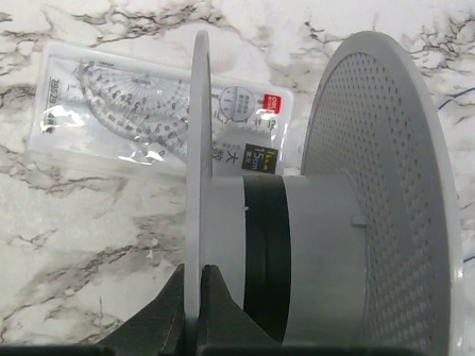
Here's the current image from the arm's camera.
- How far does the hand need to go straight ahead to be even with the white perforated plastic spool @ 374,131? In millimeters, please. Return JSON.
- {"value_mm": 32}
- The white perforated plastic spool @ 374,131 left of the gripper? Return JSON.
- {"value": false}
